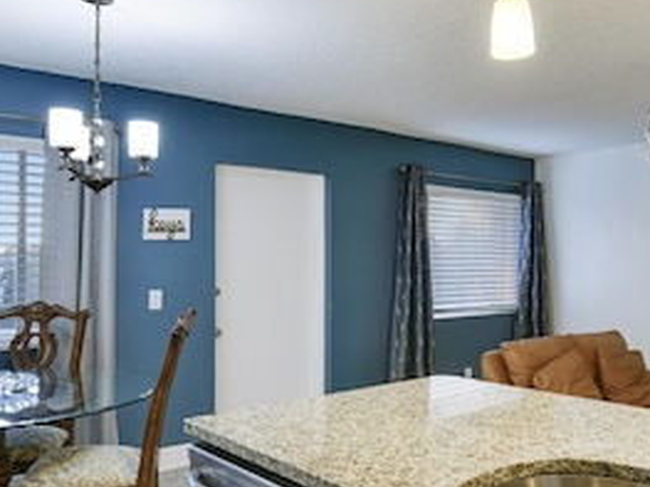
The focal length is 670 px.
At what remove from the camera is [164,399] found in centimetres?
263

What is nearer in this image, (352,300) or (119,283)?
(119,283)

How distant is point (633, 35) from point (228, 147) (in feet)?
8.21

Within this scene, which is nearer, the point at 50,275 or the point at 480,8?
the point at 480,8

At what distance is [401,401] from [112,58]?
8.31 ft

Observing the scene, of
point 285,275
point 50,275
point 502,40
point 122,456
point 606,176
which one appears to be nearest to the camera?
point 502,40

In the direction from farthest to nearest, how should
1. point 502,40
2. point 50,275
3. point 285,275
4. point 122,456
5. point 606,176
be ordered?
point 606,176, point 285,275, point 50,275, point 122,456, point 502,40

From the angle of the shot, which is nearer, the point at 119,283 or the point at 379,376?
the point at 119,283

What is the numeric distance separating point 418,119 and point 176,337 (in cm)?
281

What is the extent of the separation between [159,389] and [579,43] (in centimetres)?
244

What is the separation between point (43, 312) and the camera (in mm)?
3375

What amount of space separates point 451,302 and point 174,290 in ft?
8.23

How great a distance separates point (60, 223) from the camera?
3720mm

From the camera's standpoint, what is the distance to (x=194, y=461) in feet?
5.09

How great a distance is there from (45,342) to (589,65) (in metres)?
3.08

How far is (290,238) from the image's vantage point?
15.8 ft

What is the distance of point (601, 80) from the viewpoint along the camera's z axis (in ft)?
12.2

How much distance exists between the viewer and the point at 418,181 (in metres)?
5.25

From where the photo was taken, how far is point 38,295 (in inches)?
146

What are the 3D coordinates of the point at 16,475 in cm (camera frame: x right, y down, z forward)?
(-124, 96, 281)

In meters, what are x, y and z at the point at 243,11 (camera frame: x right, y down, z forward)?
(-0.31, -0.94, 2.86)

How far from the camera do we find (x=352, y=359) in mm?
4929

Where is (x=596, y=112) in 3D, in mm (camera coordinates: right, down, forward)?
(1860, -879, 4430)
